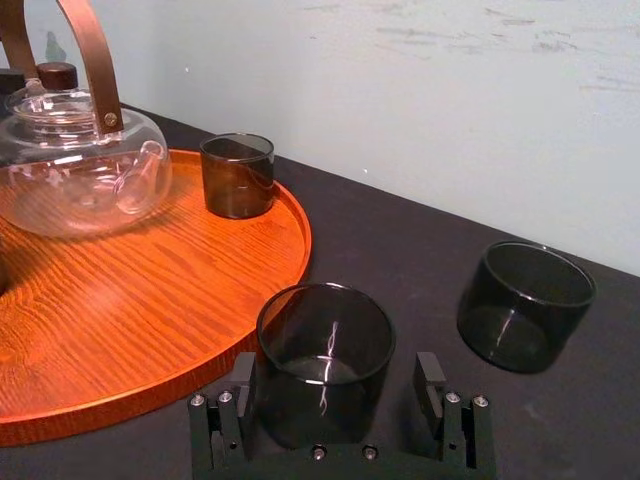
The camera is separated from the tray at (120, 301) by 27 cm.
Seen from the camera, of point (159, 200) and point (484, 160) the further one is point (484, 160).
Straight-line distance, point (213, 124) to the tray at (120, 301): 38 cm.
The depth of point (228, 89) is 53 cm.
Of the black desk at (421, 234) and point (213, 124), the one with the larger depth is point (213, 124).
In camera coordinates, point (160, 413) has a depth of 20 cm.
